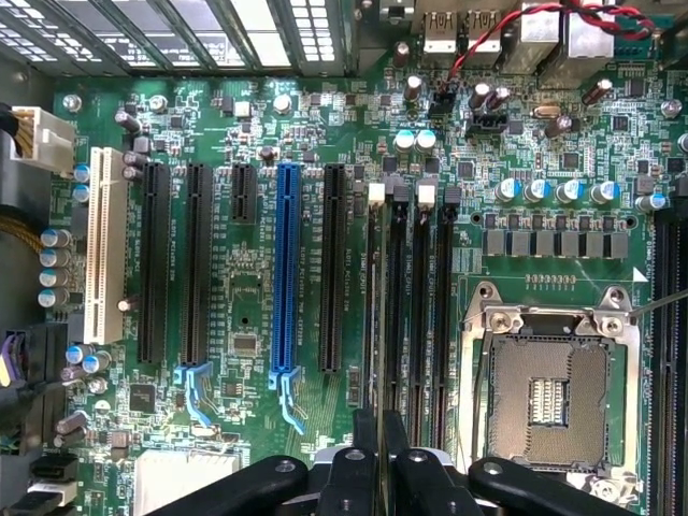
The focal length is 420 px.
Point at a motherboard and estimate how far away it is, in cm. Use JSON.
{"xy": [258, 355], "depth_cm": 19.3}
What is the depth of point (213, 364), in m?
0.194
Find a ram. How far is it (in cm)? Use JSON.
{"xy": [376, 324], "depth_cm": 18.8}
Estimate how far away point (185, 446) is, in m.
0.194
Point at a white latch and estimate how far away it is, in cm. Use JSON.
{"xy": [376, 195], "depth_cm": 17.2}
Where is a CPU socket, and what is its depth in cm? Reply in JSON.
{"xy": [554, 399], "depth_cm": 18.4}
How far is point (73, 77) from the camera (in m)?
0.199
